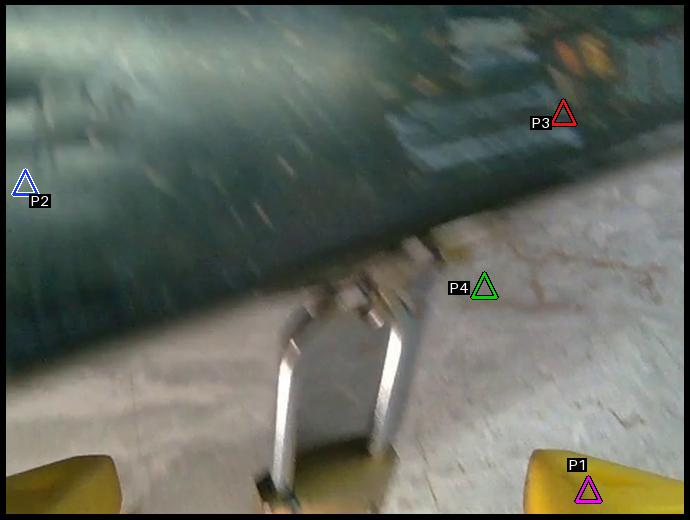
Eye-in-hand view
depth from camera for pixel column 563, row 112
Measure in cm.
Estimated at 6.7 centimetres.
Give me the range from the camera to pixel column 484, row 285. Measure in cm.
Close to 16.6 centimetres.
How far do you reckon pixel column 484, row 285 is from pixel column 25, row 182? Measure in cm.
It comes to 14.3 centimetres.
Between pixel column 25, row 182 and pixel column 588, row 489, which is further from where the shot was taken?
Pixel column 588, row 489 is more distant.
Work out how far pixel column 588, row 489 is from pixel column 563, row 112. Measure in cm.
4.9 centimetres
